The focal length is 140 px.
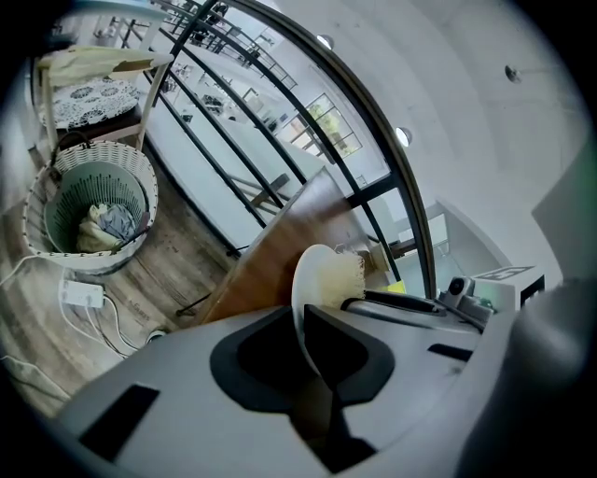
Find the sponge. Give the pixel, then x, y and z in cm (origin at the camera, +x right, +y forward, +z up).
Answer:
[349,274], at (3.7, 9.6, -2.6)

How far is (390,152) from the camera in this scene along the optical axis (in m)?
0.428

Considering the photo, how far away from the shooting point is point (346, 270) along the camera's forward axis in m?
0.097

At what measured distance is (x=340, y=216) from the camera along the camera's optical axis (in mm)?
332

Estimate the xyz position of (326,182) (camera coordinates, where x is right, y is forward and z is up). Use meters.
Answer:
(0.083, 0.388, 0.162)

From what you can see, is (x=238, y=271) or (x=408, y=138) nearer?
(x=238, y=271)

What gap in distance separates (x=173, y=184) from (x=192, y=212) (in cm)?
21.3

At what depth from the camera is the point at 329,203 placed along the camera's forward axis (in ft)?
1.016

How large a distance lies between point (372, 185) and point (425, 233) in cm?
37.2

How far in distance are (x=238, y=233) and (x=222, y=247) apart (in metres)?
0.138

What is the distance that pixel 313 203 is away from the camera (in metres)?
0.233

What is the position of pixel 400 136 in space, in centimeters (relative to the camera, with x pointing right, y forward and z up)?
(253.0, 258.0, 251.8)

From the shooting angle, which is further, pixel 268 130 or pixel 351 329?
pixel 268 130

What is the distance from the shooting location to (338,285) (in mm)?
100

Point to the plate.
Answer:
(316, 280)

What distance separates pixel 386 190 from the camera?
0.533m

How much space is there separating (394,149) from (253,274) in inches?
24.19

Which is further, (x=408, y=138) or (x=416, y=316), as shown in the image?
(x=408, y=138)

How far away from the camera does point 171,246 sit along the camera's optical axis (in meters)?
0.592
